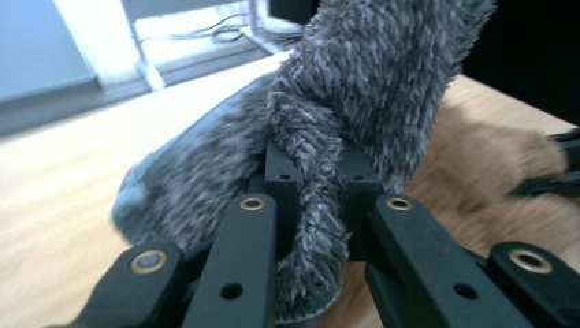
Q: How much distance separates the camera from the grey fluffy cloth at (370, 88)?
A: About 4 inches from the camera.
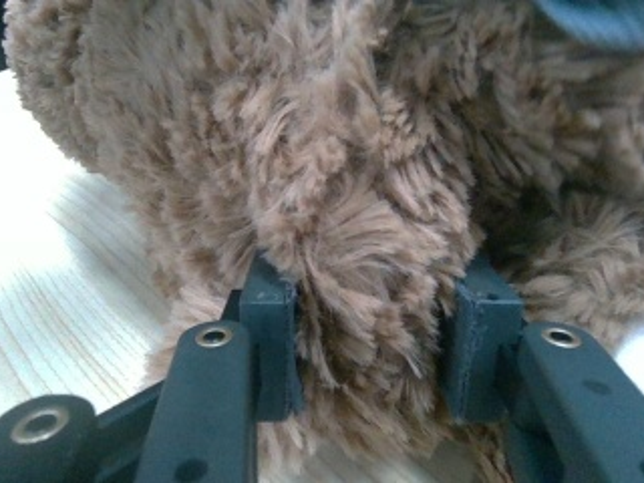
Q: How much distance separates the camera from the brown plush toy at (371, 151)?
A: About 3 inches from the camera.
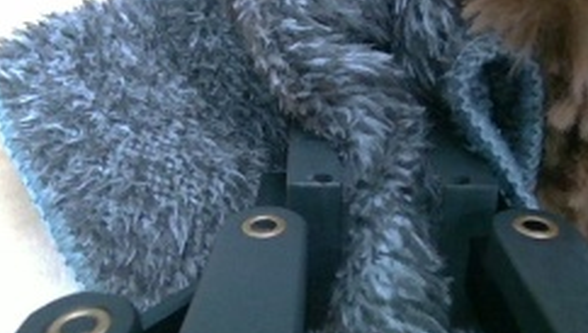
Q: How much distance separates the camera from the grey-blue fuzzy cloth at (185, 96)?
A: About 5 inches from the camera.
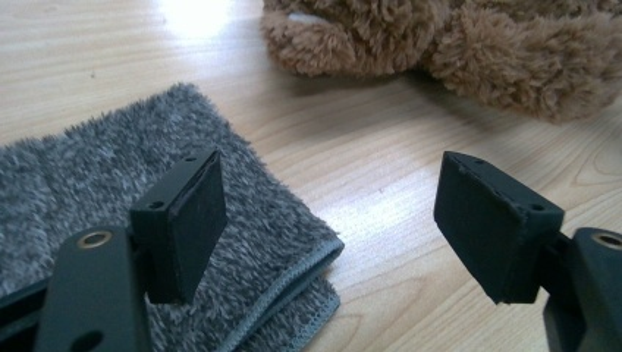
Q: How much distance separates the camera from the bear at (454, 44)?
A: About 9 inches from the camera.
